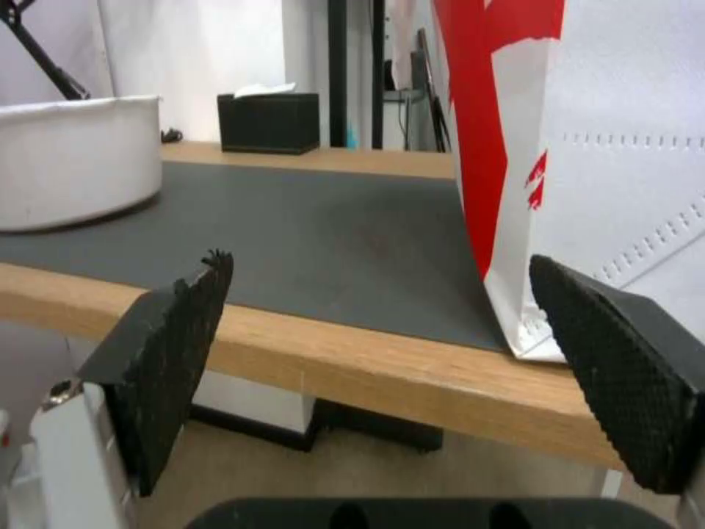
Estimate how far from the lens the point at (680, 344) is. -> I'd say 7.8 centimeters.
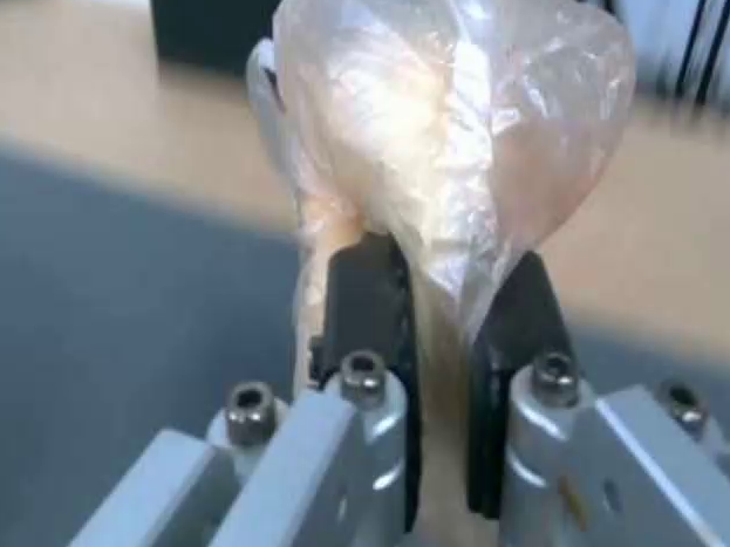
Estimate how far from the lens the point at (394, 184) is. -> I'd say 11.6 centimeters.
